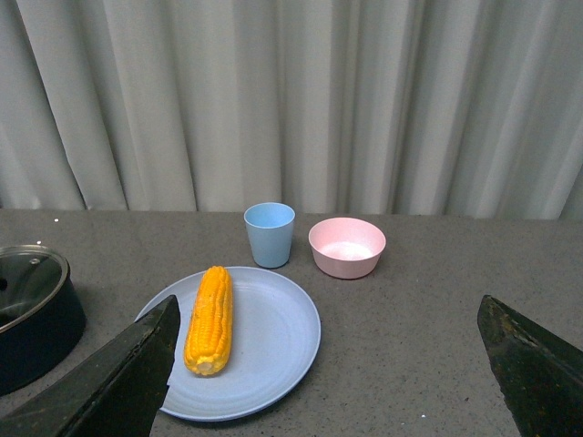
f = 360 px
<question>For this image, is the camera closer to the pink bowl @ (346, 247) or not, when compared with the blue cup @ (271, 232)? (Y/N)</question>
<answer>N</answer>
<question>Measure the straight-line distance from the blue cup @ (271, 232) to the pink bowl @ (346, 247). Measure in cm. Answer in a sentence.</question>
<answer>The blue cup @ (271, 232) and the pink bowl @ (346, 247) are 15.1 centimeters apart.</answer>
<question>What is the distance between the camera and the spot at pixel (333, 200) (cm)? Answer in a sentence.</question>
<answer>Along the camera's viewing axis, the spot at pixel (333, 200) is 73.4 centimeters out.</answer>
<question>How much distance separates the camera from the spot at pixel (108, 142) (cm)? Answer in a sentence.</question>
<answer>The spot at pixel (108, 142) has a depth from the camera of 67.3 centimeters.</answer>
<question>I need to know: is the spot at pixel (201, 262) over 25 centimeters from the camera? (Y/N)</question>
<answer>Y</answer>
